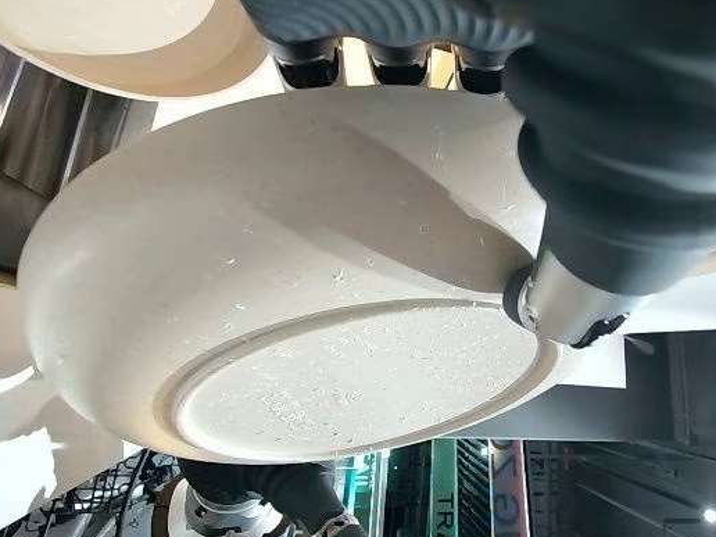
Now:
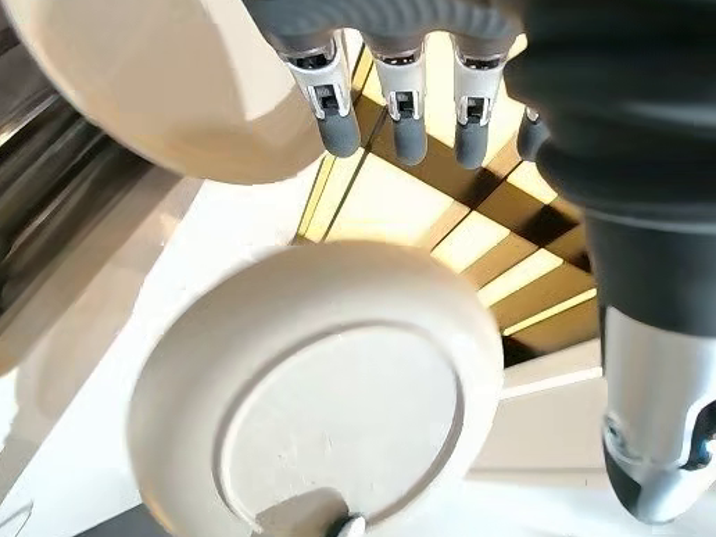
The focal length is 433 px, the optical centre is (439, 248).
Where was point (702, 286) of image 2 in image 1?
on the gripper
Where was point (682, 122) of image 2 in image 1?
on the gripper
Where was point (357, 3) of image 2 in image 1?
on the gripper
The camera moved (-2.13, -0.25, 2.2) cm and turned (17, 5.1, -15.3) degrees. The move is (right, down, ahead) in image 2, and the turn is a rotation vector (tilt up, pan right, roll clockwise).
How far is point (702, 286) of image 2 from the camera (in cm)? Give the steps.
Match in image 1: it moves with the camera, so can't triangulate
Depth by eye ≈ 6.1 cm
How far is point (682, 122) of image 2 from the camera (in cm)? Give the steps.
Match in image 1: it moves with the camera, so can't triangulate
Depth by eye ≈ 5.1 cm
